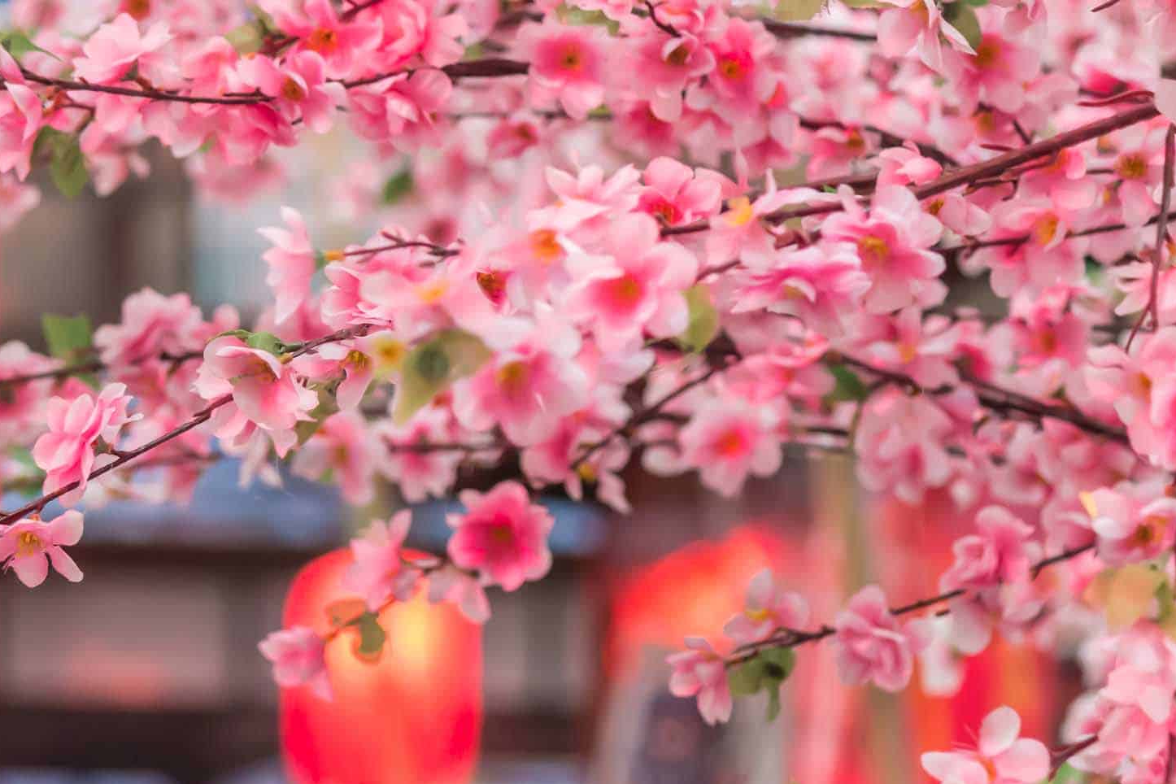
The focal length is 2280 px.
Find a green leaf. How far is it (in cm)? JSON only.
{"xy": [435, 370], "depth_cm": 67.8}
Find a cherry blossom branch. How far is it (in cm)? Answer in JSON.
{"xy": [960, 172], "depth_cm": 80.0}
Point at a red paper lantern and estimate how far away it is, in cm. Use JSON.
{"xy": [383, 703], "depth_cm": 267.0}
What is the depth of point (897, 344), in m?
0.964
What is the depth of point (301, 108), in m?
0.851
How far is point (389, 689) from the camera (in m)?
2.669
